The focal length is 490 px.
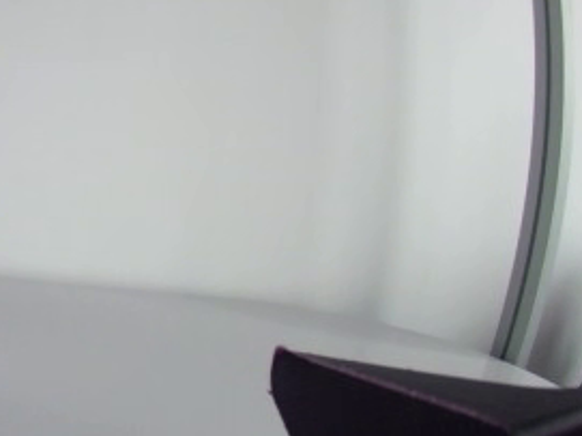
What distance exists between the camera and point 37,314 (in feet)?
1.918

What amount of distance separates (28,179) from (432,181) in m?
0.712

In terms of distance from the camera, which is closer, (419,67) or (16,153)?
(16,153)

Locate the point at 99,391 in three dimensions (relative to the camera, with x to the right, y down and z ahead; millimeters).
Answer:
(-180, 173, 431)

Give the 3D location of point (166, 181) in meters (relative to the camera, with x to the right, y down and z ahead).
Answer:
(-0.199, -0.059, 0.768)

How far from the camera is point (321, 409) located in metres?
0.095

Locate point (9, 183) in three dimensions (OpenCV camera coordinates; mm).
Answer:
(-454, -60, 701)

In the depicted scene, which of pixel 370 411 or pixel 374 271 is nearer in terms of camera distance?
pixel 370 411

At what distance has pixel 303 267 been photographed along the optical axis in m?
0.850

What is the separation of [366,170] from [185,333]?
1.391 ft

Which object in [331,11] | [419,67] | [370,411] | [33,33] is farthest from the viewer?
[419,67]

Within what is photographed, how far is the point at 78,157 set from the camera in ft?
2.379

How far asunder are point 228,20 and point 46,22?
11.79 inches

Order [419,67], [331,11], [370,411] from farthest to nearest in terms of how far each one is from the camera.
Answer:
[419,67] > [331,11] > [370,411]

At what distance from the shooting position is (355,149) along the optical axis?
2.756ft

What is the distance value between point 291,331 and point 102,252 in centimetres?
33.6

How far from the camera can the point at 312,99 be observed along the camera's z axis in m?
0.808

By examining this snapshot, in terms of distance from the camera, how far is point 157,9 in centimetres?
72.0

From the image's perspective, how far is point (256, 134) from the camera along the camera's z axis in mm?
793

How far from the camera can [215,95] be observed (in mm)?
767

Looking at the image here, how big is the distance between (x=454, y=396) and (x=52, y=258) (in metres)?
0.791

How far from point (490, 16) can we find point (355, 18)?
312 millimetres

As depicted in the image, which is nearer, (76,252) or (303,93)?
(76,252)
